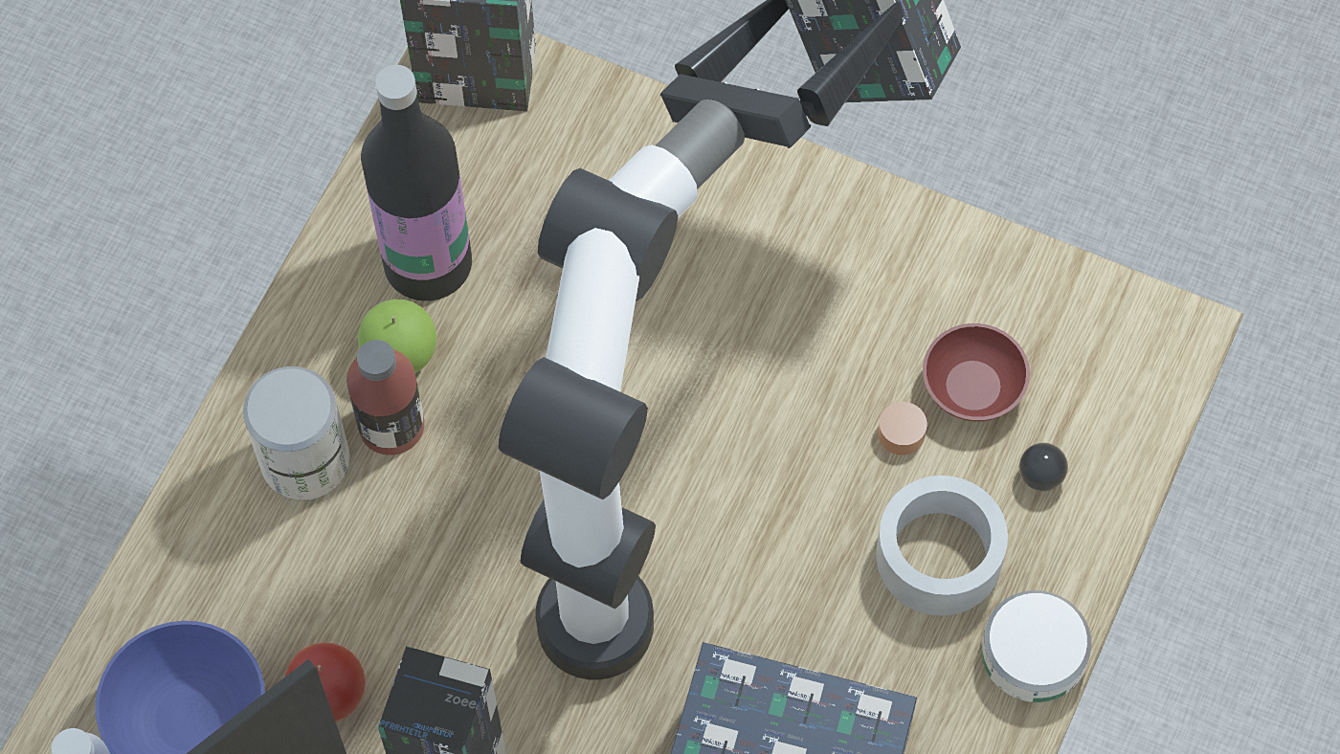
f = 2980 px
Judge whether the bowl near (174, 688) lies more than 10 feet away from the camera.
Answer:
no
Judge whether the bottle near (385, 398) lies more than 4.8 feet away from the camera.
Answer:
yes
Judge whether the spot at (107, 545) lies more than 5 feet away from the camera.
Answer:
yes
